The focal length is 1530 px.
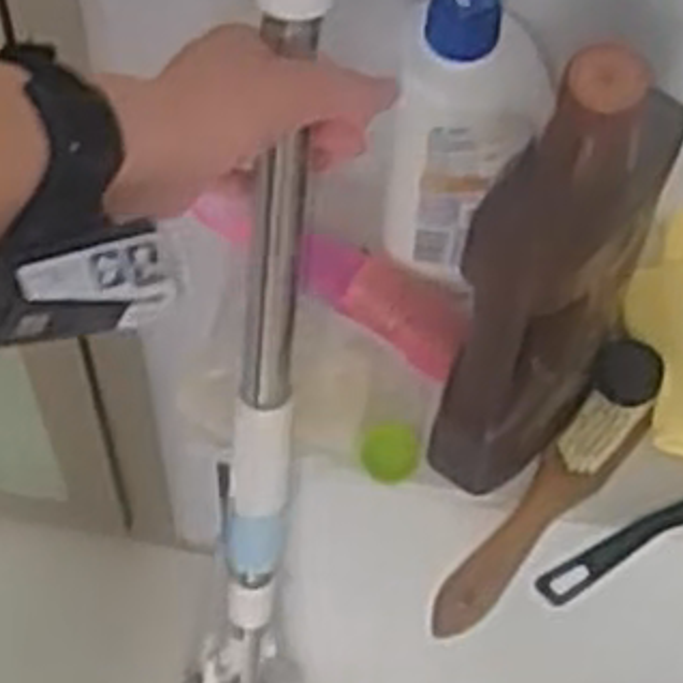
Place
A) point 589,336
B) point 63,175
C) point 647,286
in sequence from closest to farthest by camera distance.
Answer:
point 63,175 < point 589,336 < point 647,286

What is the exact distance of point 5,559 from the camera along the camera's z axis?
4.859ft

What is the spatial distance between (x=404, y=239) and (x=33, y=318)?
36.0 centimetres

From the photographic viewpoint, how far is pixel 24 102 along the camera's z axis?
0.496m

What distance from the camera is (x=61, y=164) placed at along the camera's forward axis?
0.513 metres

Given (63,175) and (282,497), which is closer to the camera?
(63,175)

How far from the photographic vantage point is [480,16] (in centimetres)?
70.2

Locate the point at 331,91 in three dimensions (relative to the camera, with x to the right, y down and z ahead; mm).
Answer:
(-4, -101, 619)

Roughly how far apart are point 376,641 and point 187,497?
1.499 feet

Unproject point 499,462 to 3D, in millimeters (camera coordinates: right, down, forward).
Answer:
(80, 62, 785)

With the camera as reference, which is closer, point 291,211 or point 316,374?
point 291,211

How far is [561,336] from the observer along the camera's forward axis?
2.446 feet

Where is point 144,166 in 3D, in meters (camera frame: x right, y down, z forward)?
(-0.071, -0.063, 0.550)

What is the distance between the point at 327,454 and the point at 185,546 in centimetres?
69.0

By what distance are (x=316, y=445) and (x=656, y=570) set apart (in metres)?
0.210

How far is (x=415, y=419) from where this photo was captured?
2.737 ft

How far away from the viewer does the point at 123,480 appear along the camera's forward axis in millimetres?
1480

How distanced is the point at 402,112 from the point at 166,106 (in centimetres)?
20.8

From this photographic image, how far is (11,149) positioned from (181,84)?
0.108 m

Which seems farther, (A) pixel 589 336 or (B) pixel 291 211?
(A) pixel 589 336

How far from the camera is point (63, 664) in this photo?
4.660 ft

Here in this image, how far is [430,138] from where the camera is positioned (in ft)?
2.488

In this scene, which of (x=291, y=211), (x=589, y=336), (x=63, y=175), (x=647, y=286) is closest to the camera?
(x=63, y=175)
